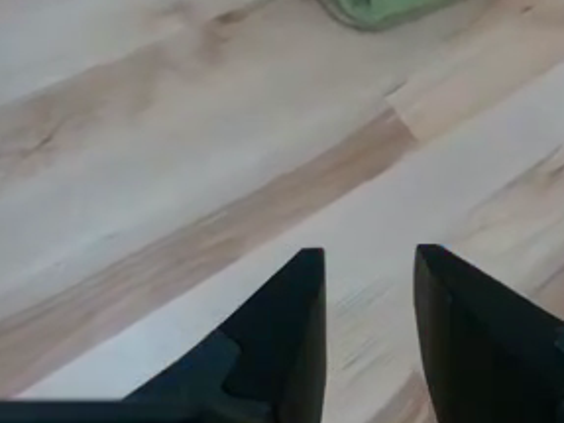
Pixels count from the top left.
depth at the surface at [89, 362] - 28 cm
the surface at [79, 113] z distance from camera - 33 cm
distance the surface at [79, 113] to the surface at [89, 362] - 13 cm
